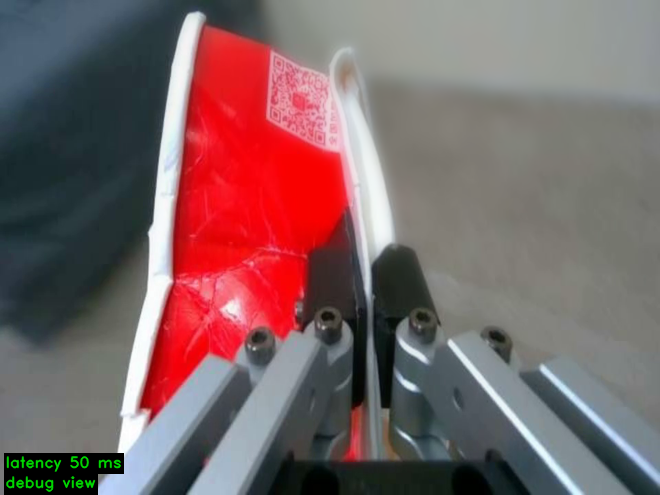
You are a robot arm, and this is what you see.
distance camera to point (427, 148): 67.6 centimeters
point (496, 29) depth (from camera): 67.4 centimeters
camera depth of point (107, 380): 55.2 centimeters
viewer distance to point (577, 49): 62.9 centimeters
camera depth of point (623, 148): 56.5 centimeters
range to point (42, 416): 54.1 centimeters
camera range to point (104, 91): 56.7 centimeters
